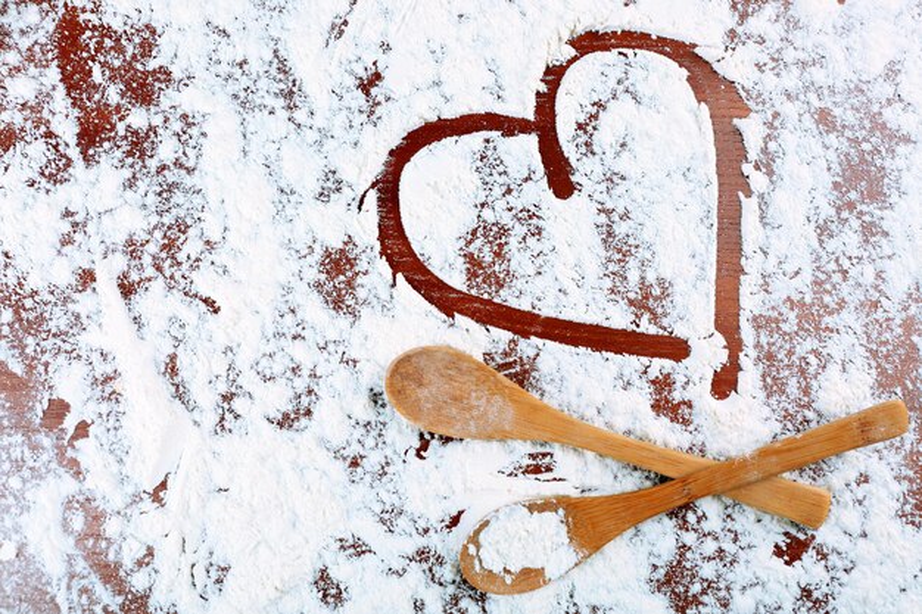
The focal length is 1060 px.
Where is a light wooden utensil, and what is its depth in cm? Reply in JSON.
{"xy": [526, 417], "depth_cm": 50.8}
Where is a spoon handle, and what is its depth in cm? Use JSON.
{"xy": [756, 466], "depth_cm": 50.8}
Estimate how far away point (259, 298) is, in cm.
52.2
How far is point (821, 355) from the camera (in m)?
0.527
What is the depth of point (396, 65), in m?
0.530
